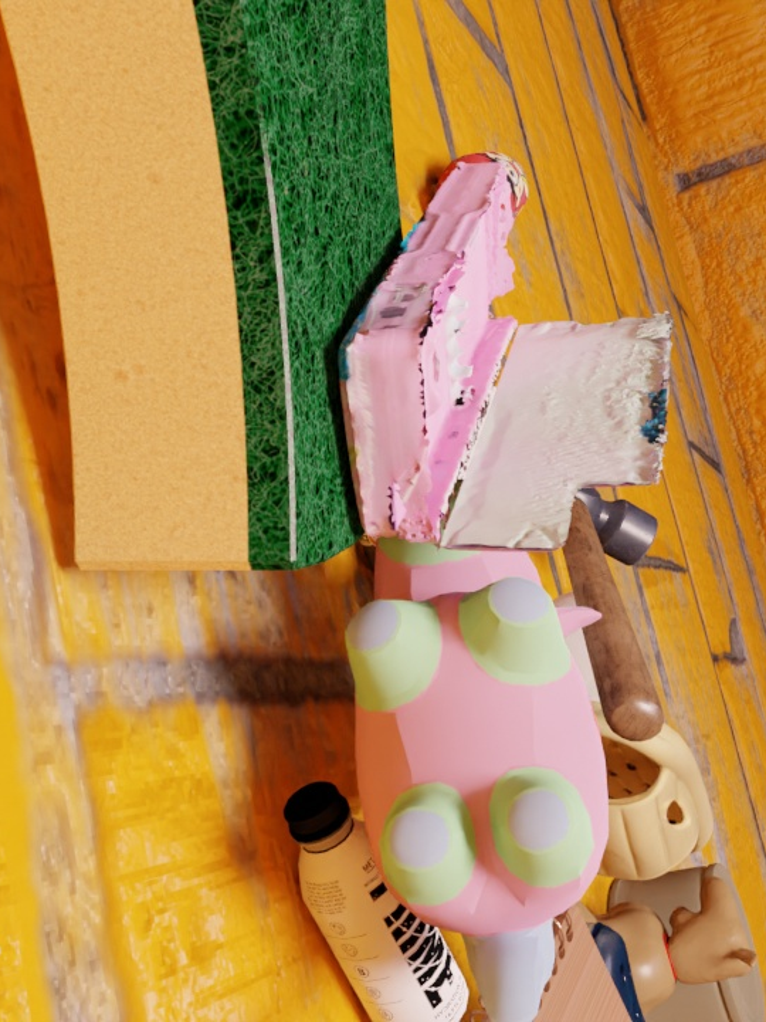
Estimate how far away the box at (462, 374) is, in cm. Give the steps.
Endpoints: (506, 156), (506, 549)
Real span ≈ 15.8 cm
Apparent span = 549 - 156 = 393 px
Focal length ≈ 1300 px
Depth = focal length * real span / apparent span = 1300 * 15.8 / 393 = 52.3 cm
